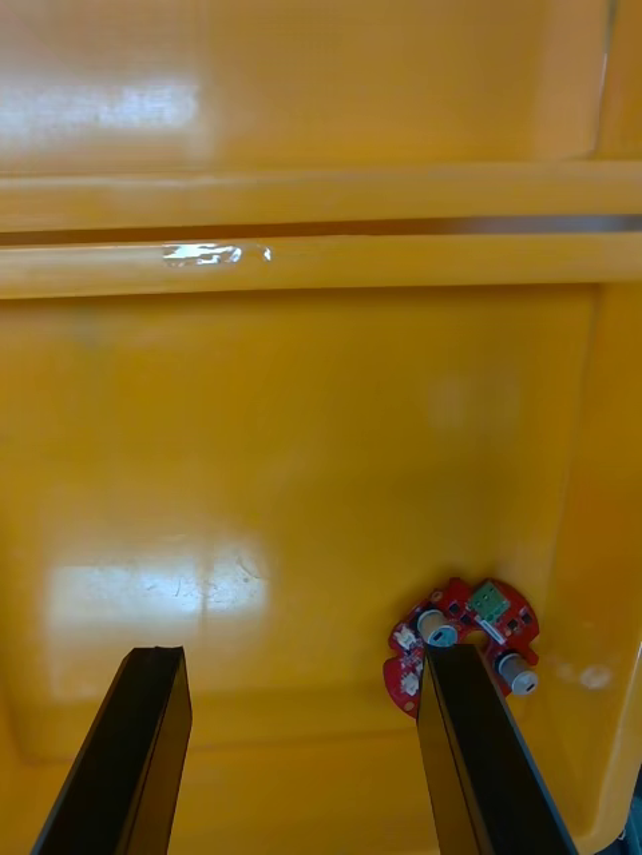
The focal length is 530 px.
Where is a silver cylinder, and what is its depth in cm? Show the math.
Location: (434, 628)
Edge pixels: (425, 640), (447, 621)
Apparent size = sqrt((447 - 425)**2 + (640 - 621)**2) = 29 px
True size ~ 1.5 cm
Distance = focal length * true size / apparent size = 530 * 1.5 / 29 = 27.4 cm
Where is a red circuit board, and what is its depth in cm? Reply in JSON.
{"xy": [504, 616], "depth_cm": 28.2}
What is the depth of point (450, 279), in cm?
16.0
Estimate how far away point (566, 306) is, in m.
0.232
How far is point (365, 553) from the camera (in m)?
0.268
